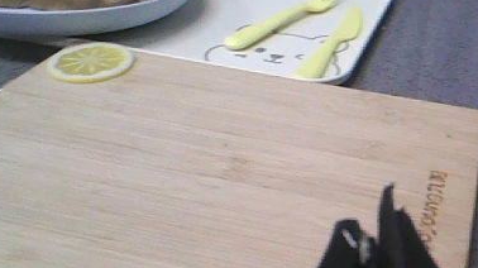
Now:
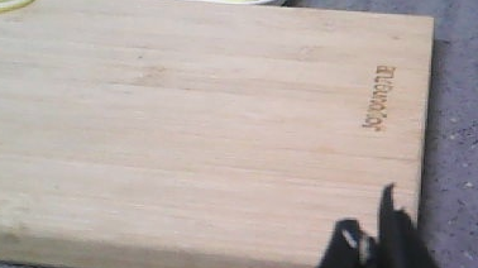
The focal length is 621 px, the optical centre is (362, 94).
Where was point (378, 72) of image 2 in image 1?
[431, 179]
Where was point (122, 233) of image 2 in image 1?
out of view
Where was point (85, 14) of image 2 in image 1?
[177, 87]
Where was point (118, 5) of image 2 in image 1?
[204, 77]
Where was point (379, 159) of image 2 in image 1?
out of view
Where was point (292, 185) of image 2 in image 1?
out of view
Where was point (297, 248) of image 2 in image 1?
out of view
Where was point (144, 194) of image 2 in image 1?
out of view
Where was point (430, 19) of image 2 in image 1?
out of view
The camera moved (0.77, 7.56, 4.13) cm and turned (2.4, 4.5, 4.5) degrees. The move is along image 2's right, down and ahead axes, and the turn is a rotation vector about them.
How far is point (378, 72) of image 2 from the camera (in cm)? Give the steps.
In image 1: (431, 179)
Lens distortion: small
With the camera's turn undone = (431, 179) rotated by (-2.4, -4.5, -4.5) degrees = (390, 201)
Disparity in y = 201 − 72 = 129 px
Pixels from centre = 201 − 94 = 107 px
Depth = (focal length × move down − pixels from centre × move ahead) / disparity = (621 × 7.56 − 107 × 4.13) / 129 = (4694.76 − 441.91) / 129 = 4252.85 / 129 = 33.0 cm
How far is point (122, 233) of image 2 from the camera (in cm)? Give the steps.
In image 1: out of view, so can't triangulate
Depth ≈ 21.5 cm
